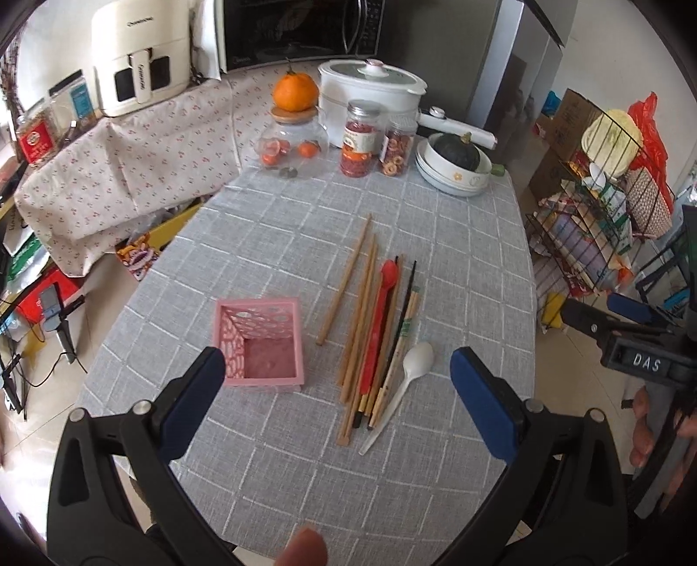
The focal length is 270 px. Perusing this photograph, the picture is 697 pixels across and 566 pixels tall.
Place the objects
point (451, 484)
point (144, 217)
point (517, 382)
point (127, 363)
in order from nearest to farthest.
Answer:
point (451, 484) → point (127, 363) → point (517, 382) → point (144, 217)

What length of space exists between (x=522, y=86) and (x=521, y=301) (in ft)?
2.747

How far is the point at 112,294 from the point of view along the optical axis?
1.866 ft

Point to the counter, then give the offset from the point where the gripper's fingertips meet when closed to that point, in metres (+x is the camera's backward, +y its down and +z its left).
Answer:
(458,244), offset (-0.298, -0.087, -0.211)

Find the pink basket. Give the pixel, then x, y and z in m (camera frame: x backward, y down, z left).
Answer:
(262,344), at (-0.302, 0.083, 0.088)

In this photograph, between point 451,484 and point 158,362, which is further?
point 158,362

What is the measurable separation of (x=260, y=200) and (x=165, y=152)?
316 millimetres

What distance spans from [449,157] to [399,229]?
186 mm

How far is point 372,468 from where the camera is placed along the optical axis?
0.236 meters

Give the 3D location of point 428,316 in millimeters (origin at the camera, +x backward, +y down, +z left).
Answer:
(-349, 57, -126)

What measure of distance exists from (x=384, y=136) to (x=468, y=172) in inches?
6.87

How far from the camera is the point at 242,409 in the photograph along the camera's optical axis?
0.261 m

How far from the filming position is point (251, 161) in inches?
19.89

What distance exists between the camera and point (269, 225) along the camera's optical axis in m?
0.411

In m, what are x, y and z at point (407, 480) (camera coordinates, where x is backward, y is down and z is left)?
(-0.228, 0.233, -0.081)

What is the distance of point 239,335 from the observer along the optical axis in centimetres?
28.0

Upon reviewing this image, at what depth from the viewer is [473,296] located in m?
0.374

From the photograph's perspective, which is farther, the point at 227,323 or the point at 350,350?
the point at 350,350

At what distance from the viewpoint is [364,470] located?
23.4cm
